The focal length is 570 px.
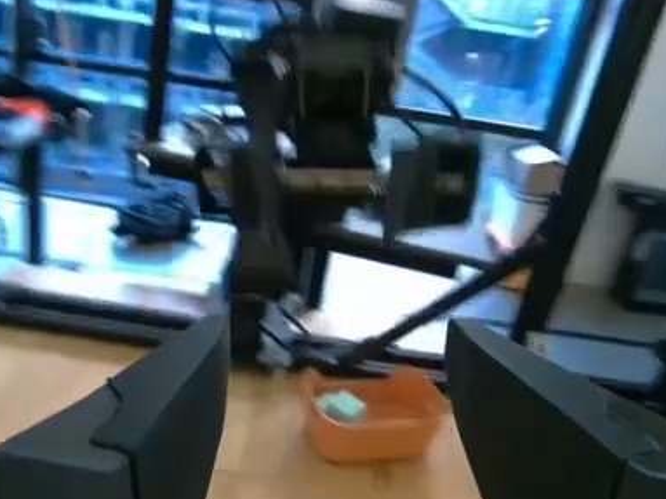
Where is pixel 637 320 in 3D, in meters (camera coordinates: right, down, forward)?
(1.728, 0.407, 3.343)

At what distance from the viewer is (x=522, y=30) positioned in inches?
134.85

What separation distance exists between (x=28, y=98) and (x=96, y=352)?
186.3 cm

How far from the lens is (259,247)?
695mm

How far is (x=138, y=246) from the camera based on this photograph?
9.953ft

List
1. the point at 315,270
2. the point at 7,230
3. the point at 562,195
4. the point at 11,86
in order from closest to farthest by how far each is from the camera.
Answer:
the point at 562,195 < the point at 315,270 < the point at 11,86 < the point at 7,230

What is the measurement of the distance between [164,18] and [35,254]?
154.6cm

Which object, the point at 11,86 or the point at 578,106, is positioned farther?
the point at 578,106

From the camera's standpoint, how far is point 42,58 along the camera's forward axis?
3263 mm

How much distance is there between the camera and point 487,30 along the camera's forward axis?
3.417 meters

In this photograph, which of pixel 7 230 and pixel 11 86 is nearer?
pixel 11 86

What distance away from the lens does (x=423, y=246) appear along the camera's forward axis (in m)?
1.121

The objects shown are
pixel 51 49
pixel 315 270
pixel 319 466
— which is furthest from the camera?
pixel 51 49

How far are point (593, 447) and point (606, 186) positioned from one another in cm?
358.0

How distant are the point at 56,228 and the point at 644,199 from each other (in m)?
3.241

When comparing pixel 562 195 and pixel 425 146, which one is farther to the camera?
pixel 562 195

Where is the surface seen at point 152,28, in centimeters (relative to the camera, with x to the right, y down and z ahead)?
(-37.4, -45.5, 112.5)

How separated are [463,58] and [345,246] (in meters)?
2.718

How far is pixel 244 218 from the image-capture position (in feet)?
1.367

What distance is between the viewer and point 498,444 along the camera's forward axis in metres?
0.086

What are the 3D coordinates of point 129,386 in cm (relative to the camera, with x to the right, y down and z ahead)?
(-2.7, 1.8, 7.2)

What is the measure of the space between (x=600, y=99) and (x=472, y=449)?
0.637 m

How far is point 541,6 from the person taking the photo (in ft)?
11.118
